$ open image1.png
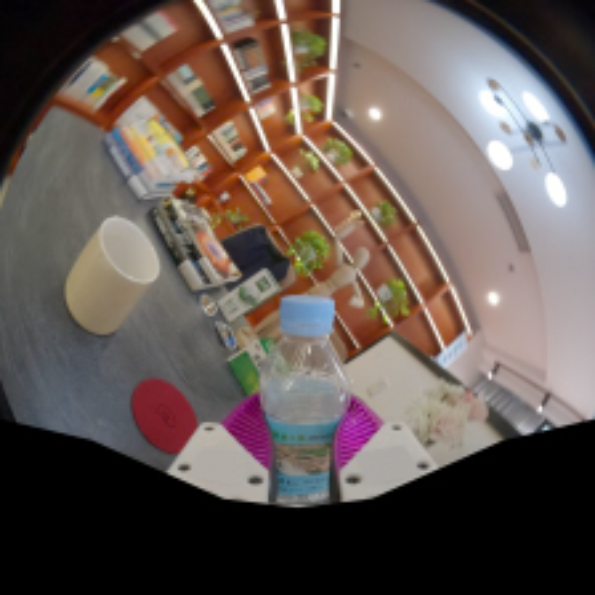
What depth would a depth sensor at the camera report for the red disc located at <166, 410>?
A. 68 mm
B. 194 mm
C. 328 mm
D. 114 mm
B.
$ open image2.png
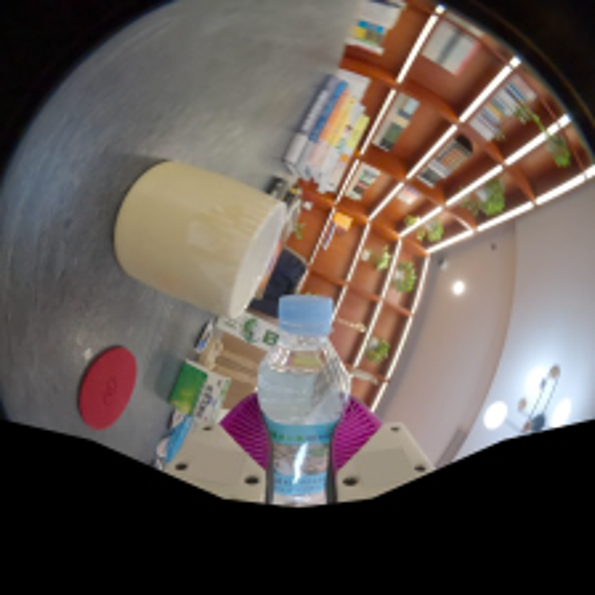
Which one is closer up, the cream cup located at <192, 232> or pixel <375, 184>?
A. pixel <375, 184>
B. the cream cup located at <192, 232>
B.
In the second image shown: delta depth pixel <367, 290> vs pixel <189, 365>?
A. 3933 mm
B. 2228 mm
B.
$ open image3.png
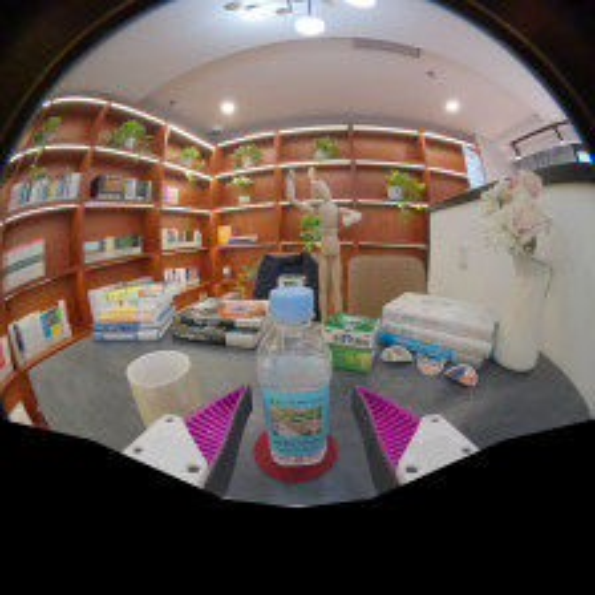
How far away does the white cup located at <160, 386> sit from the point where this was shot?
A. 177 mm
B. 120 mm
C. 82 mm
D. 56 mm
A.
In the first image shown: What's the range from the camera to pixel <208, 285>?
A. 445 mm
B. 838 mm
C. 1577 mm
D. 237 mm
A.
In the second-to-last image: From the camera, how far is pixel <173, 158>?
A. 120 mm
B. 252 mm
A.
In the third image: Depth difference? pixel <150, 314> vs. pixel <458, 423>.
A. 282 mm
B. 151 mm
A.
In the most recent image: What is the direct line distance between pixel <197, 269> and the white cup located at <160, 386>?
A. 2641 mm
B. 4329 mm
A.
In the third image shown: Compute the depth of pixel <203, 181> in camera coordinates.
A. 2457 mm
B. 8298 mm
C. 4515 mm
A.
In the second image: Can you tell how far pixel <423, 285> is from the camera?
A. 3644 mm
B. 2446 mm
B.
